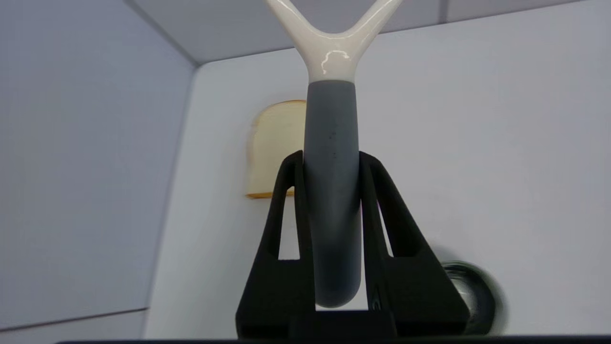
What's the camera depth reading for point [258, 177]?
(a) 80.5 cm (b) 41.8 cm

(b)

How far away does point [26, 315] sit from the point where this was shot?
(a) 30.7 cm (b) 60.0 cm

(a)

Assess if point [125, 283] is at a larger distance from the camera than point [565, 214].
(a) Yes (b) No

(a)

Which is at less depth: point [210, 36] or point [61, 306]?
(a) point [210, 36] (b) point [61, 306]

(b)

